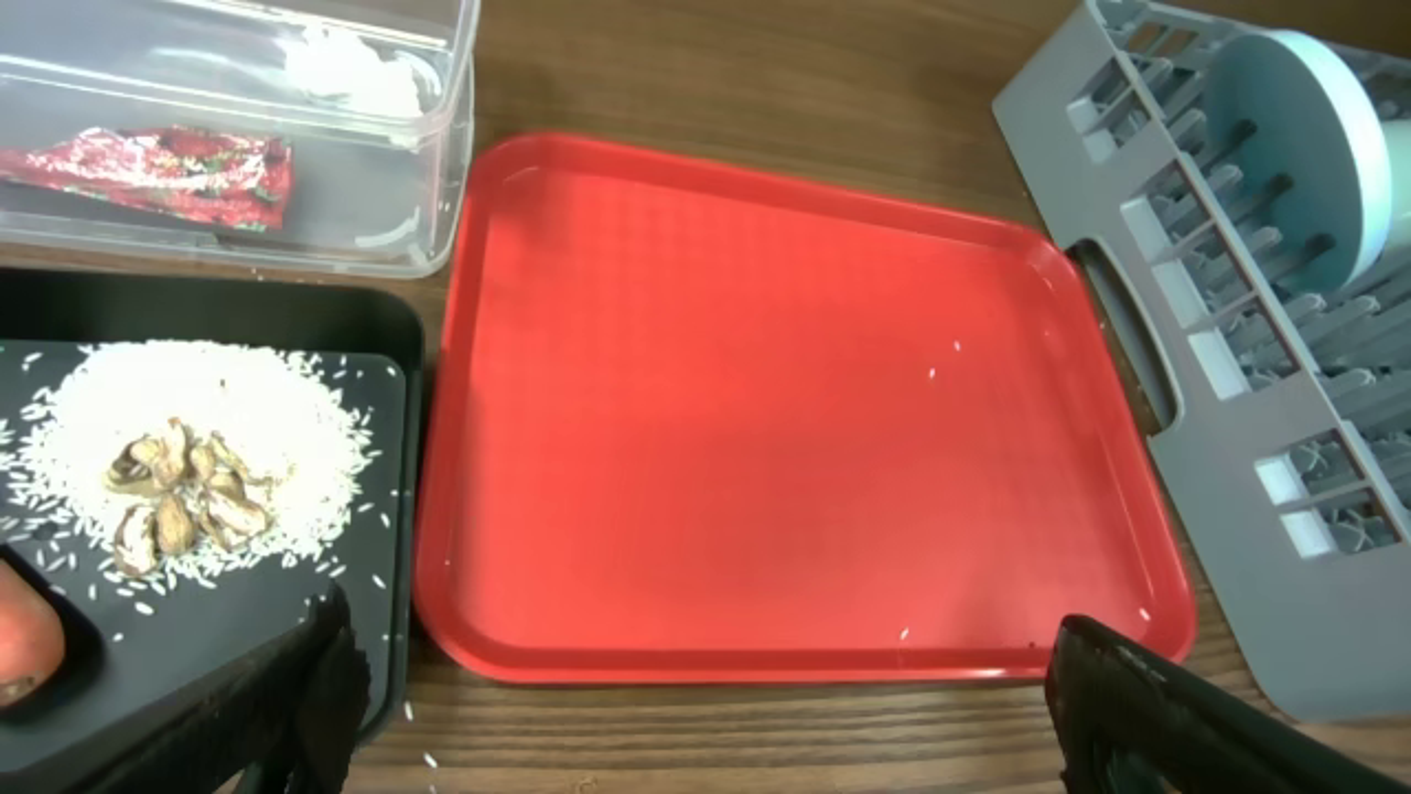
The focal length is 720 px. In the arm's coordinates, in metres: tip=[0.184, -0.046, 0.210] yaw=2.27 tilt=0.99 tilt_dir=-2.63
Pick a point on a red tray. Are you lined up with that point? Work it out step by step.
Red tray: at (790, 473)
Going straight down, the gripper lands at: (546, 743)
Gap right in the image ≈ 0.110 m
Gap up in the image ≈ 0.129 m
Image right, in the arm's axes = (cos(yaw), sin(yaw)) = (cos(2.27), sin(2.27)) = (-0.644, 0.765)
Image up, in the arm's axes = (-sin(yaw), cos(yaw)) = (-0.765, -0.644)
Move = gap right * image right + gap up * image up = 0.110 * (-0.644, 0.765) + 0.129 * (-0.765, -0.644) = (-0.170, 0.001) m
Target = tip + move = (0.184, -0.046) + (-0.170, 0.001) = (0.014, -0.045) m
Length of the move = sqrt((-0.170)^2 + 0.001^2) = 0.170 m
Lined up (within 0.02 m)? 0.170 >= 0.02, so no
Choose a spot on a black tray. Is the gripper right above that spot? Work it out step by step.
Black tray: at (67, 309)
Going straight down, the gripper lands at: (546, 743)
Gap right in the image ≈ -0.212 m
Gap up in the image ≈ 0.152 m
Image right, in the arm's axes = (cos(yaw), sin(yaw)) = (cos(2.27), sin(2.27)) = (-0.644, 0.765)
Image up, in the arm's axes = (-sin(yaw), cos(yaw)) = (-0.765, -0.644)
Move = gap right * image right + gap up * image up = -0.212 * (-0.644, 0.765) + 0.152 * (-0.765, -0.644) = (0.020, -0.260) m
Target = tip + move = (0.184, -0.046) + (0.020, -0.260) = (0.204, -0.306) m
Length of the move = sqrt(0.020^2 + (-0.260)^2) = 0.261 m
Lined up (within 0.02 m)? 0.261 >= 0.02, so no
